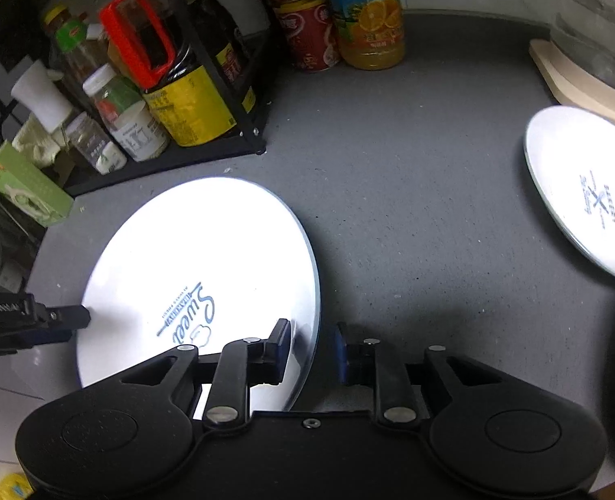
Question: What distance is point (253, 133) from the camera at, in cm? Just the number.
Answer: 25.4

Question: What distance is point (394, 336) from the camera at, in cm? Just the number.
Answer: 17.4

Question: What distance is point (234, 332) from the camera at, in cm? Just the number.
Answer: 17.3

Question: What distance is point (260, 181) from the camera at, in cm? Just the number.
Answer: 26.0

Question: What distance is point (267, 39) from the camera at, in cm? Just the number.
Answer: 28.2

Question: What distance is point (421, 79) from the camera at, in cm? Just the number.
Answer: 27.3

